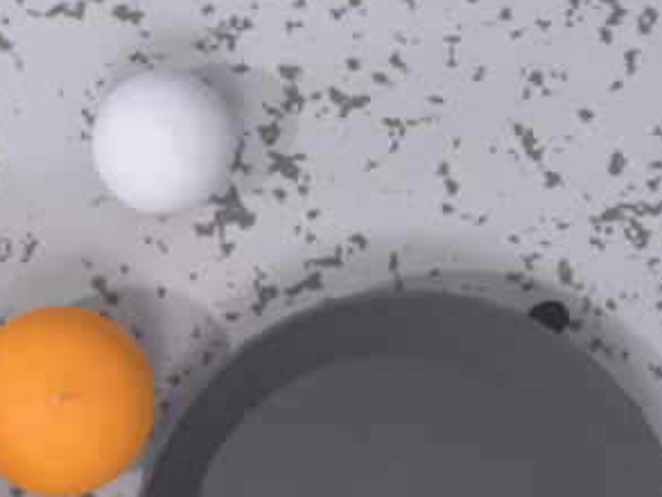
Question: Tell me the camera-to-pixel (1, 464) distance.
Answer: I'd say 544mm.

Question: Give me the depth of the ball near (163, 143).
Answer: Somewhere near 565mm.

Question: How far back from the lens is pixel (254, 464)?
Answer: Somewhere near 613mm.

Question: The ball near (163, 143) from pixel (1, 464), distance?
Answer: Just about 147mm.

